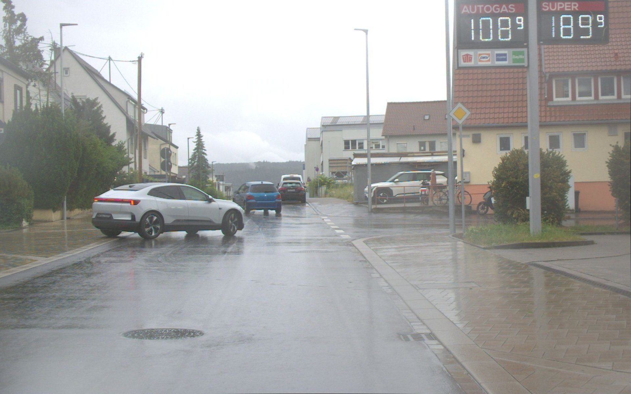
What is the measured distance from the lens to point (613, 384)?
27.4ft

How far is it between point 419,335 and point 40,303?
114 ft

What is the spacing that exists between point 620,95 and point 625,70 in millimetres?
1126

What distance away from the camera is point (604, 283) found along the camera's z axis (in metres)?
15.4

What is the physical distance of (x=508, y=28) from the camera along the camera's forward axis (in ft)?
82.2

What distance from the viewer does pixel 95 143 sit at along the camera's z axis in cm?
4681

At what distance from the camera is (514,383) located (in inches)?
338

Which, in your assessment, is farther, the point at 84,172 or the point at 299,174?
the point at 299,174

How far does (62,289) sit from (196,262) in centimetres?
1410

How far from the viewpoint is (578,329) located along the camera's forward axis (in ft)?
36.8

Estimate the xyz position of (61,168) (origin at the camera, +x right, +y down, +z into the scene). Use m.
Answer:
(-9.86, -0.95, 44.10)

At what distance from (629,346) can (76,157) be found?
36655 millimetres

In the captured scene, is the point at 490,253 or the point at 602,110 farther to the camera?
the point at 602,110

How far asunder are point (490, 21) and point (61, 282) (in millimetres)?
24762

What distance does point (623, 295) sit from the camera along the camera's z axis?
46.5 ft

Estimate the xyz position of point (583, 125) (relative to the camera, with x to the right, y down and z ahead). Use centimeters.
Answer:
(1162, -289, 4852)

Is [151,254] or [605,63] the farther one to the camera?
[605,63]

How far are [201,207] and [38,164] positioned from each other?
46.6 feet

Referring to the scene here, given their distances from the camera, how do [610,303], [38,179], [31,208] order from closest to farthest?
[610,303] → [31,208] → [38,179]

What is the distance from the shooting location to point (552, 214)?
3114 centimetres

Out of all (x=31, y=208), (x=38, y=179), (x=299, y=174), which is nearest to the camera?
(x=31, y=208)

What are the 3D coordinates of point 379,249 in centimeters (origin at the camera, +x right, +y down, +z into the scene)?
(144, 124, 2475)

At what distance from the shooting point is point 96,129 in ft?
159
